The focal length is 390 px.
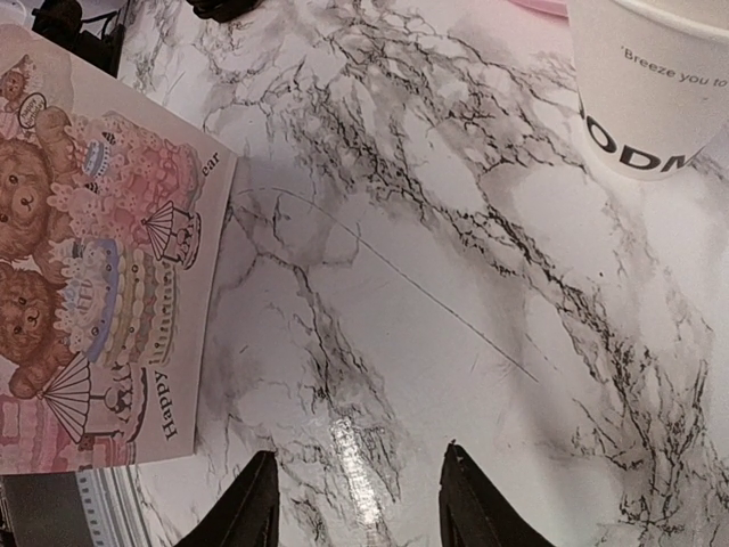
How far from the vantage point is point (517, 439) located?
15.1 centimetres

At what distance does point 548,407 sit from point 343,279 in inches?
4.68

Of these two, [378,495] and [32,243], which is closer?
[32,243]

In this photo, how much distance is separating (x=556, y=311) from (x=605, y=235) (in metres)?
0.042

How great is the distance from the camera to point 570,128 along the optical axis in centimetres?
16.9

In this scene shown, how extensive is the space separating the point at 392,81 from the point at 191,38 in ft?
0.920

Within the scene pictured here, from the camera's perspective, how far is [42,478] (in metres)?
0.330

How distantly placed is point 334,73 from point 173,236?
150mm

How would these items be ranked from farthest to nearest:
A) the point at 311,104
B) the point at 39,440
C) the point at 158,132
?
the point at 311,104
the point at 158,132
the point at 39,440

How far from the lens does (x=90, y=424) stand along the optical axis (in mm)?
160

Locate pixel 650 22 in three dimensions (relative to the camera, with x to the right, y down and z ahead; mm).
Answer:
(73, -61, 64)

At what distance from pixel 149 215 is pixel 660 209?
0.860 feet

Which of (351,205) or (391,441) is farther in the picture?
(351,205)

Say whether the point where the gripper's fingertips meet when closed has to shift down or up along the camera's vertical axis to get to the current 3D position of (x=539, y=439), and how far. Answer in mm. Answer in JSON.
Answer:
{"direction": "down", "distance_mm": 21}

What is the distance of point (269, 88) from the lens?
27.0 cm

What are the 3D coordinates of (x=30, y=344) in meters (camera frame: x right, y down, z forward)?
(-0.150, 0.034, 0.136)

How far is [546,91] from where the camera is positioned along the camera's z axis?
17.8cm

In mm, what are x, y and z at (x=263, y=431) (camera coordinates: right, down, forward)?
(-52, 90, 206)

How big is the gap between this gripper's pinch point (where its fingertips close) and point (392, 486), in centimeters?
9.3

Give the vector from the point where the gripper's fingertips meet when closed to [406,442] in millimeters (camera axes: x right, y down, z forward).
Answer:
(23, 29, 78)

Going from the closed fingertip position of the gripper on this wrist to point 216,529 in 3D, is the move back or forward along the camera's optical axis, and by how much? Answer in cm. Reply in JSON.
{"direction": "back", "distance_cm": 3.5}

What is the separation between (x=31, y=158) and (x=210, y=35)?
0.916 feet

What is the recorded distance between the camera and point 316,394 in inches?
7.77

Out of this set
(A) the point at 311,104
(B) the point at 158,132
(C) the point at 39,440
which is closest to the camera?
(C) the point at 39,440

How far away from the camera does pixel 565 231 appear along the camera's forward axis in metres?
0.162

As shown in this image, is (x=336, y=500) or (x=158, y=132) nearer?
(x=336, y=500)

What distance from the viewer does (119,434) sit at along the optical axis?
17.5cm
